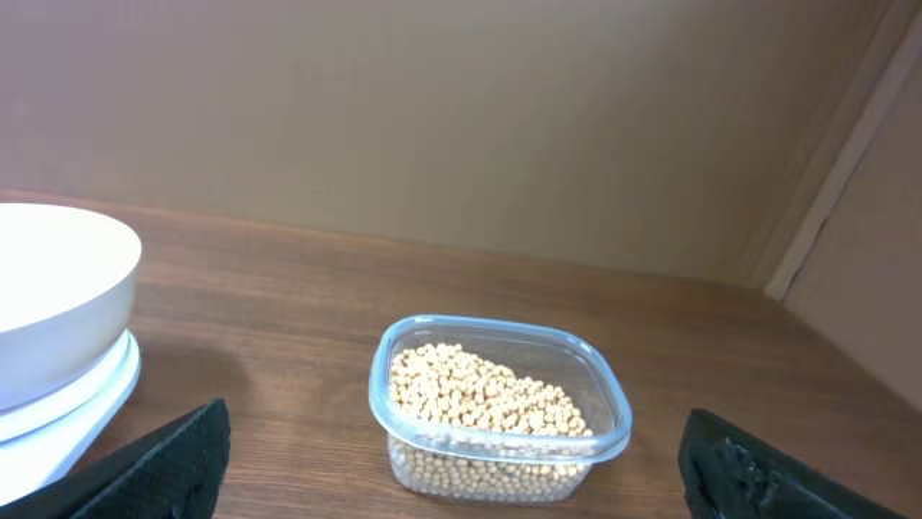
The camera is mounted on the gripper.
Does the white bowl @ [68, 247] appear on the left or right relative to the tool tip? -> left
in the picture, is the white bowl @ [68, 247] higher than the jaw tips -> yes
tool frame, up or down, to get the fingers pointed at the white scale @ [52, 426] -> down
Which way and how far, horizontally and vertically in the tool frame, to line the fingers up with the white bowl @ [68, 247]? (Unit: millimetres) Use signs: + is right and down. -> -274, 57
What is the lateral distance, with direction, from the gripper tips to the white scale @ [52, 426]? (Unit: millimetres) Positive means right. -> -226
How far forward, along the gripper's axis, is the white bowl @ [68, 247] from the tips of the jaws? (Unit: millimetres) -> 225
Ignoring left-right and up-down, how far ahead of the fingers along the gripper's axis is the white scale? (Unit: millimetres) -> 123
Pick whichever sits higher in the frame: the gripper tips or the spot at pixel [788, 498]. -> the gripper tips
